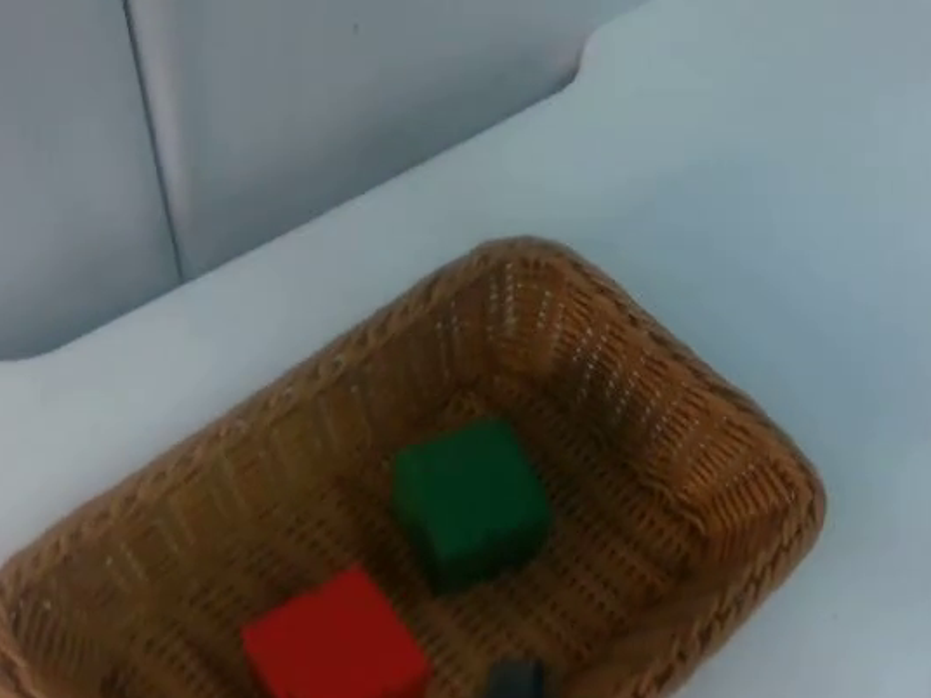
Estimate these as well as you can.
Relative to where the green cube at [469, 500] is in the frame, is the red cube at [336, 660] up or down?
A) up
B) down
B

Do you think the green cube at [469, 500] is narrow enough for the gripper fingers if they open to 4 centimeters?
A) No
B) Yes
A

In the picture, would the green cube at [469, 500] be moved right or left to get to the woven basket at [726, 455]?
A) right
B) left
A

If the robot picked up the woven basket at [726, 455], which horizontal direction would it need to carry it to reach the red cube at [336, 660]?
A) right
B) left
B

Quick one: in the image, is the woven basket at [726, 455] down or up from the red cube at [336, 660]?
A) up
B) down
A

